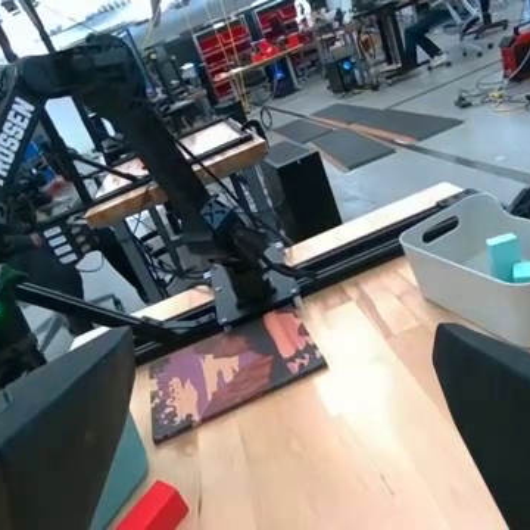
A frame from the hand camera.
- How should the TCP move vertically in its camera image, up or down, to point straight at the teal bin seen at 137,464?
- Down from the camera's view.
- Looking at this photo, what's the depth of the teal bin seen at 137,464? I need it in cm.
- Close to 49.5 centimeters.
- How far across, left or right, is the teal bin seen at 137,464 from the jaws? I need it in cm.
- 12.7 centimeters to the left or so.
